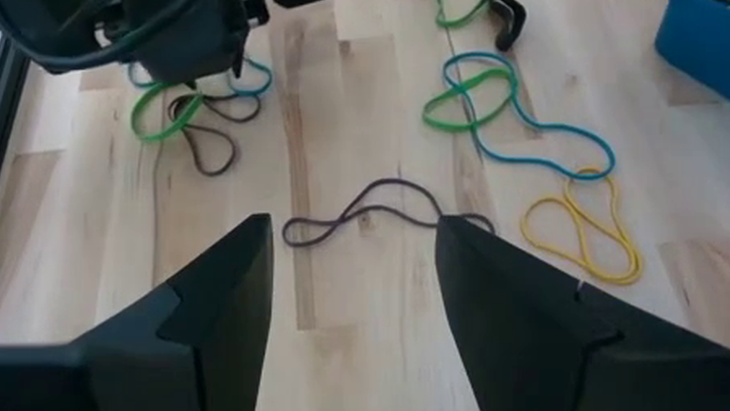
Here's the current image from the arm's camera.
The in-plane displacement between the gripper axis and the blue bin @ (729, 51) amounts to twenty-five centimetres to the right and zero centimetres up.
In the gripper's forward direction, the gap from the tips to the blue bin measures twenty-three centimetres.
